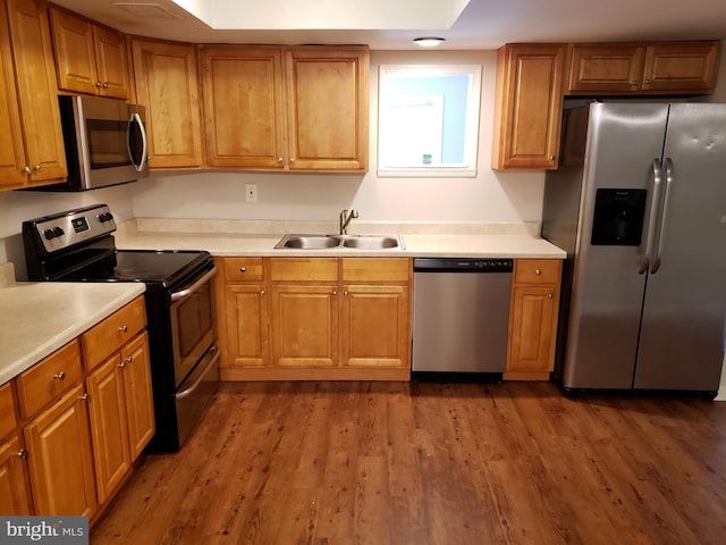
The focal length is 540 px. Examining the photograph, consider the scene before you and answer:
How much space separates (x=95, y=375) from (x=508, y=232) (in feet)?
9.10

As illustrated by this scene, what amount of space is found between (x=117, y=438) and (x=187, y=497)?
16.0 inches

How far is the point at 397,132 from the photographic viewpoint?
5.02 meters

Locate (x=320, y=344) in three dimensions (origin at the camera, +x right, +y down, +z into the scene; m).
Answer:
(-0.27, 0.45, 3.40)

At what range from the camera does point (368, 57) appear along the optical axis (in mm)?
3273

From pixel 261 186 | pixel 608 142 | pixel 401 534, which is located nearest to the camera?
pixel 401 534

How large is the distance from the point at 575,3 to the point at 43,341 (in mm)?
2488

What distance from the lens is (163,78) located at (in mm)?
3164

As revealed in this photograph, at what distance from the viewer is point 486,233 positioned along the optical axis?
12.5ft

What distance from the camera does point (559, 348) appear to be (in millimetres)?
3363

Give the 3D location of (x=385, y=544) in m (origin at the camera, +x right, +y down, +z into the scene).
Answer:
(0.09, 1.04, 2.08)

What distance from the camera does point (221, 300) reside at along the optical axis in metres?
3.30

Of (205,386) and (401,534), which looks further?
(205,386)

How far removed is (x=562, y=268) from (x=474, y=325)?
625mm

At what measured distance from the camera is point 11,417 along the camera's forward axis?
1.55m

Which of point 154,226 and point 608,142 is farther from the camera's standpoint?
point 154,226

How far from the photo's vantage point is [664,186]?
2926 mm

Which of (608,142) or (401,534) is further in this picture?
(608,142)

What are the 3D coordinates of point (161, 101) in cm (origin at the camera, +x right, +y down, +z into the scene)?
(-119, -101, 319)

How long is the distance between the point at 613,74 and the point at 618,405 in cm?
196

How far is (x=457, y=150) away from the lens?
5.88 meters

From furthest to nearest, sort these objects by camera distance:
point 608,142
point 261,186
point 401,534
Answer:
1. point 261,186
2. point 608,142
3. point 401,534

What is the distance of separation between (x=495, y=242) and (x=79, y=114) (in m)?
2.46
